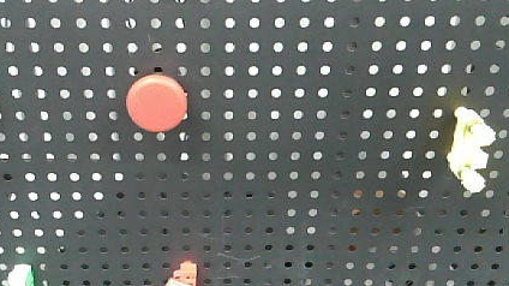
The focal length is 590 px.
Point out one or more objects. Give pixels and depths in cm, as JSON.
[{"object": "black perforated pegboard panel", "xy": [103, 158], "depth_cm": 41.7}]
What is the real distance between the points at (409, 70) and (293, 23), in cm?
8.5
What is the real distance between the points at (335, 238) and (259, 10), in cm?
18.2
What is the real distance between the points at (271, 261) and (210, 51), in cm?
17.1
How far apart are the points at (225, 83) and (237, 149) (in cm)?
4.9
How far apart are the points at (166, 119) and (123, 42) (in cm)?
5.7
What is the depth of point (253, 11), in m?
0.373
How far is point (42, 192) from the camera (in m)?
0.429
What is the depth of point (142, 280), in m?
0.464
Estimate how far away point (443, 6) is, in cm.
37.3
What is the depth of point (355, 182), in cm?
42.7
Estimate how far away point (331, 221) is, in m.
0.441
